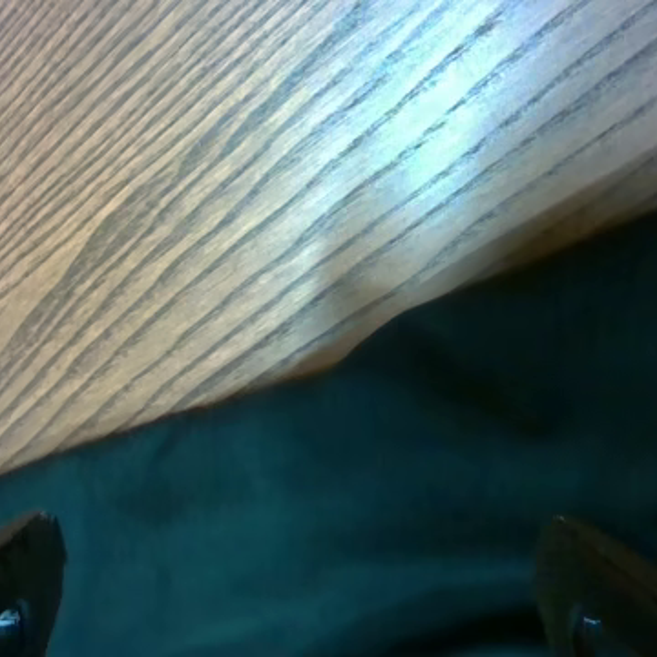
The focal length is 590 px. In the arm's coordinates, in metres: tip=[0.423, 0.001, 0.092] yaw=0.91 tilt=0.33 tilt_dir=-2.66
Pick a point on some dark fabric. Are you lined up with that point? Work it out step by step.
Dark fabric: at (628, 389)
Where the gripper would land: (390, 358)
Gap right in the picture ~ 0.064 m
Gap up in the picture ~ -0.001 m
Picture right, in the arm's axes = (cos(yaw), sin(yaw)) = (cos(0.91), sin(0.91)) = (0.614, 0.790)
Picture up, in the arm's axes = (-sin(yaw), cos(yaw)) = (-0.790, 0.614)
Move = gap right * picture right + gap up * picture up = 0.064 * (0.614, 0.790) + (-0.001) * (-0.790, 0.614) = (0.040, 0.050) m
New position = tip + move = (0.423, 0.001) + (0.040, 0.050) = (0.463, 0.051) m
Length of the move = sqrt(0.040**2 + 0.050**2) = 0.064 m
Lined up (within 0.02 m)? 0.064 >= 0.02, so no
